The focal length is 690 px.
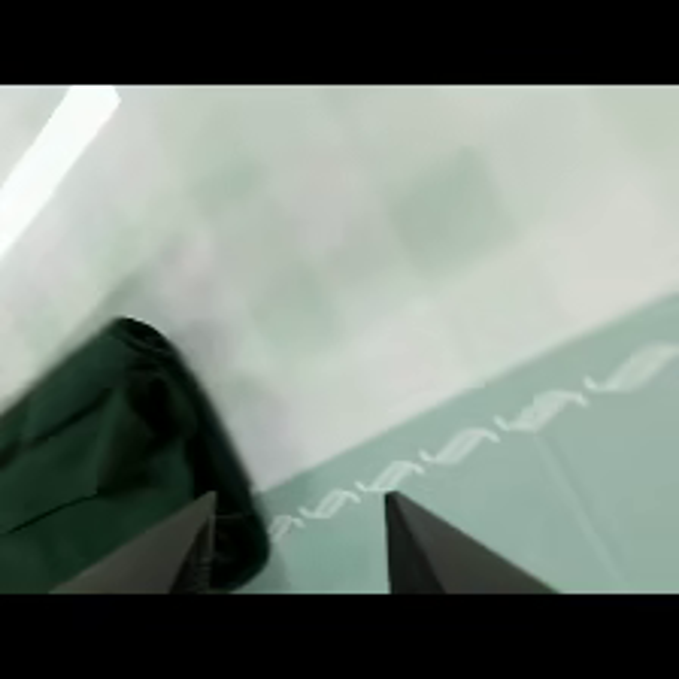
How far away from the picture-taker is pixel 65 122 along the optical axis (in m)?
0.375

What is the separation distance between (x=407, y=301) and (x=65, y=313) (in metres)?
0.220

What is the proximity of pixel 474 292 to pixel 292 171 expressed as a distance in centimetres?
9.8

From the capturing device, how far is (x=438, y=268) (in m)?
0.278

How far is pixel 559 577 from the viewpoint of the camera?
0.278 metres

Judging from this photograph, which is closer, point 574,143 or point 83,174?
point 574,143

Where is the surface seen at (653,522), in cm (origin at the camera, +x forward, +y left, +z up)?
(25.3, -13.0, -5.3)

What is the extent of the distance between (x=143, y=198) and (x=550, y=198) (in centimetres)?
20.3

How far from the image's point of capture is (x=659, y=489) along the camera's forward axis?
25.0cm

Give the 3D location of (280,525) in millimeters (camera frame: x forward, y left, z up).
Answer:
(354, 7, -76)

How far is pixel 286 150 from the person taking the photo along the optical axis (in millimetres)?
306

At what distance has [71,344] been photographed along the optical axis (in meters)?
0.413

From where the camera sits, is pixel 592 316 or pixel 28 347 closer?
pixel 592 316

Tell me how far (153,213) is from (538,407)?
212mm

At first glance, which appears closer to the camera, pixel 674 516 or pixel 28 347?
pixel 674 516

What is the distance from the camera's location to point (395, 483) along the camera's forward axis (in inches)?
12.22

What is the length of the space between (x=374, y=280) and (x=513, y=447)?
0.293 ft

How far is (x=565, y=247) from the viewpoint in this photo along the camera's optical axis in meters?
0.250

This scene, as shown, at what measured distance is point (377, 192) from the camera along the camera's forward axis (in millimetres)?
285

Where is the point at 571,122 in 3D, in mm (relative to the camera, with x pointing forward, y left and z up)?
(240, -95, 88)

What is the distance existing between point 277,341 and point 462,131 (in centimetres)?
12.5
